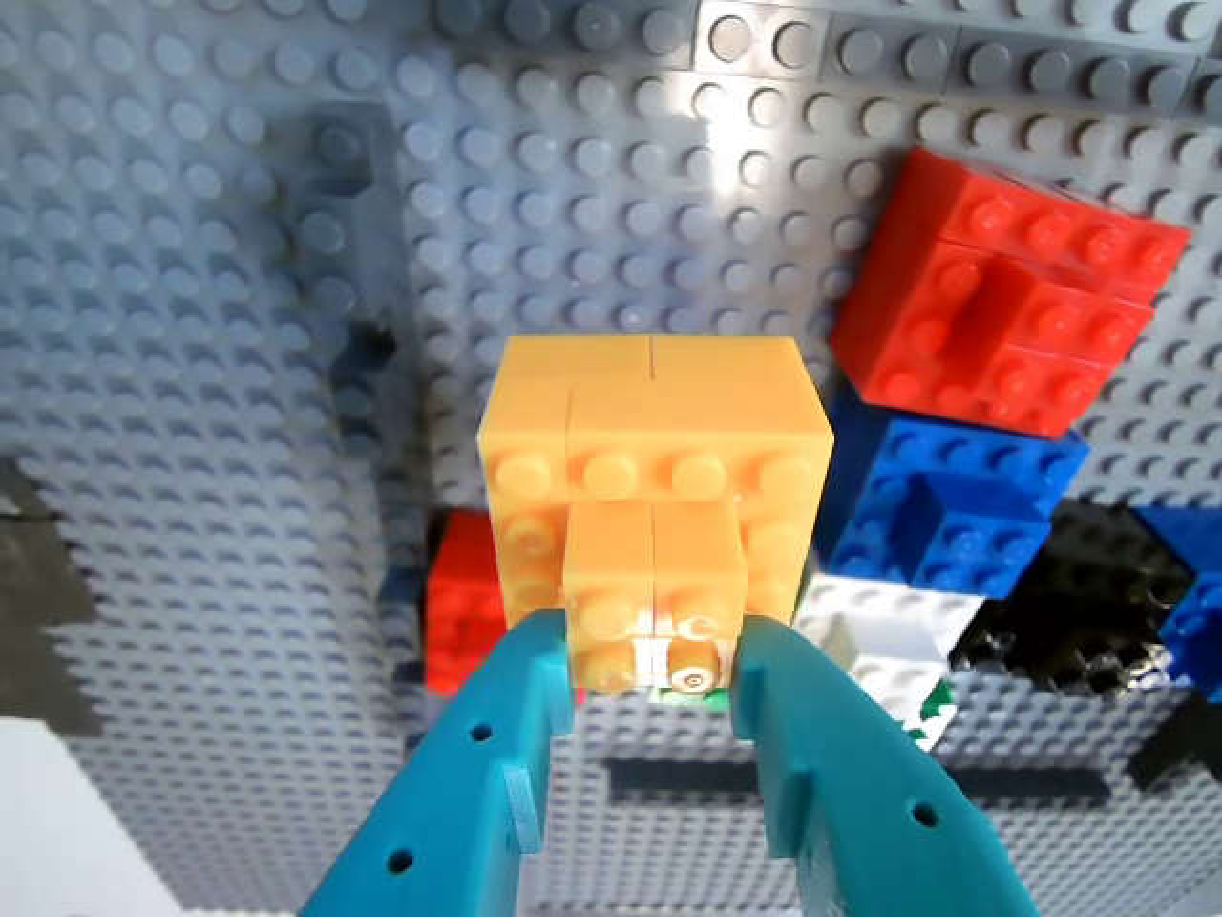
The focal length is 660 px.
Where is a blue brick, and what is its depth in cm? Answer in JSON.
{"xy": [969, 533], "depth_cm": 8.9}
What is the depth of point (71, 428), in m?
0.115
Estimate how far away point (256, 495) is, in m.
0.124
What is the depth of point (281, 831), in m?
0.203
